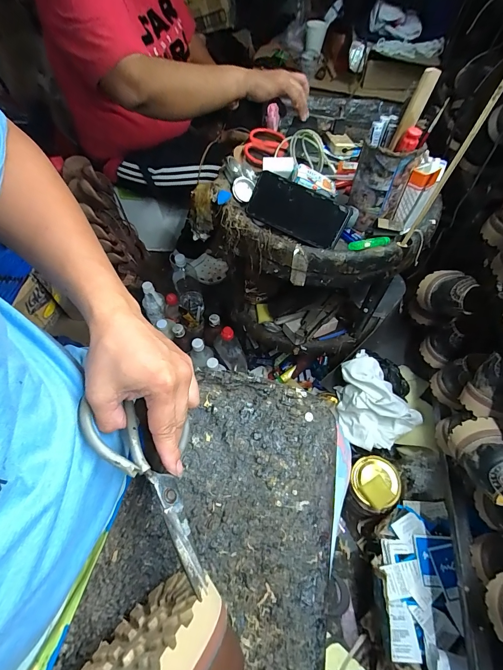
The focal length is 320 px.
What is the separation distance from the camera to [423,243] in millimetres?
517

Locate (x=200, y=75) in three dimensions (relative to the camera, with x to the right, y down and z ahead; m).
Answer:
(-0.094, -0.476, 0.583)

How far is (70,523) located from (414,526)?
0.650 meters

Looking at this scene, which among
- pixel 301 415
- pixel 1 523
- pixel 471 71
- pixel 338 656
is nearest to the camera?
pixel 1 523

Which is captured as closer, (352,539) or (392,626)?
(392,626)

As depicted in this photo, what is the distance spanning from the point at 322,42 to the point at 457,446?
4.401ft

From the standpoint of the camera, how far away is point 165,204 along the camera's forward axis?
112.8 cm

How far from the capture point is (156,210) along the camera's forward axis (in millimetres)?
1141

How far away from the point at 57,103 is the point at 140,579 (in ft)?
4.667

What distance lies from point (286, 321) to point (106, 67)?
2.008 feet

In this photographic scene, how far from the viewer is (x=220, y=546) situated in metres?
0.323

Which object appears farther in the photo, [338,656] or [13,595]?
[338,656]

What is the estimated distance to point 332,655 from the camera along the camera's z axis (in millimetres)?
635

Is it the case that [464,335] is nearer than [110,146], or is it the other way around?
[464,335]

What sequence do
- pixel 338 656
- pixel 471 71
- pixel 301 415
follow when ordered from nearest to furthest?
pixel 301 415 → pixel 338 656 → pixel 471 71

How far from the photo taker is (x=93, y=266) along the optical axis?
29.6 cm

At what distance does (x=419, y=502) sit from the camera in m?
0.666

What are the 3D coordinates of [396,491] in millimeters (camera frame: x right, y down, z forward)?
(311, 335, 678)

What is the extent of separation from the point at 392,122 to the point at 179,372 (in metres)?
0.459

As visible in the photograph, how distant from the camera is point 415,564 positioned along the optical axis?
59.6 cm

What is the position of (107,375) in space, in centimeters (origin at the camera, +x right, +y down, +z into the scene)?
(-12.1, 3.4, 26.7)

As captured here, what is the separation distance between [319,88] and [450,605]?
1.391 m

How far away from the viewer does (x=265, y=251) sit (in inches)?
20.23
